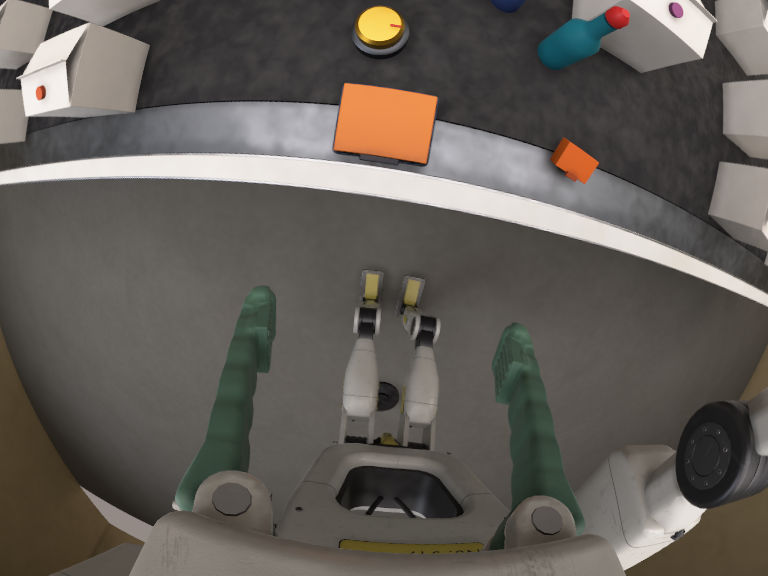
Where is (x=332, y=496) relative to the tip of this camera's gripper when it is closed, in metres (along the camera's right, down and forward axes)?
(-0.092, 0.337, 0.295)

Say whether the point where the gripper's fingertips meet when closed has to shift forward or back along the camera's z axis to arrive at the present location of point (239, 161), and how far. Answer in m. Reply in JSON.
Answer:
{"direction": "forward", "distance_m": 0.287}

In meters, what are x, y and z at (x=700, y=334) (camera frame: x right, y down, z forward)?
(2.632, 0.387, 1.724)

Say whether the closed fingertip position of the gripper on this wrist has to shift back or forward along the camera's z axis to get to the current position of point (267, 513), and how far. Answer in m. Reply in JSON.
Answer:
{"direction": "back", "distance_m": 0.121}

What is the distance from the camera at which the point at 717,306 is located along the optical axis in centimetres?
163.5

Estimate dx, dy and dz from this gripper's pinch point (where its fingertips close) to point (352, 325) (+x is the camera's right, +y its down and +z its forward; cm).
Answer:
(-16.9, 17.4, 150.1)

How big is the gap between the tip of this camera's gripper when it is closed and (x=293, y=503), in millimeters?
431

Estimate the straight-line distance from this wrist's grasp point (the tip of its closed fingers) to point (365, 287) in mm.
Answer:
1387

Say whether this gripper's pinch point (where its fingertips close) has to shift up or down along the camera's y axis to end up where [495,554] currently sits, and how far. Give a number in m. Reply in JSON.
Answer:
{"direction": "down", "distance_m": 0.028}

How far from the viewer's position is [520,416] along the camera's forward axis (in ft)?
0.373

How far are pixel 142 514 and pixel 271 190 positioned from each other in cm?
493.6

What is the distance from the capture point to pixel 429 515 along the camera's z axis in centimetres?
59.9

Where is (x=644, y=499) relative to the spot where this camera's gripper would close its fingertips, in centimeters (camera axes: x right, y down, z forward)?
(28.5, 21.0, 4.0)

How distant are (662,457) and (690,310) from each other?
2.415 metres

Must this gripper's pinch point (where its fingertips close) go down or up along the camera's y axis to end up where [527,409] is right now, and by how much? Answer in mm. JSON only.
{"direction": "down", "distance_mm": 23}

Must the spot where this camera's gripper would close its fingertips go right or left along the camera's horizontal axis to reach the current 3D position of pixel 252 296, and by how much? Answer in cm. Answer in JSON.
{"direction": "left", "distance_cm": 6.9}

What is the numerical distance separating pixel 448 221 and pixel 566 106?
0.957 meters

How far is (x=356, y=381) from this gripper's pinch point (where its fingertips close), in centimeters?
77.4

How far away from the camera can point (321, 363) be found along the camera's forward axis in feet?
5.788

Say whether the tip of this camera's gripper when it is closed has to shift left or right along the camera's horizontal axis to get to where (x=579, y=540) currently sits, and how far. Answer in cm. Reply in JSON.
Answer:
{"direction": "right", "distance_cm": 3.9}
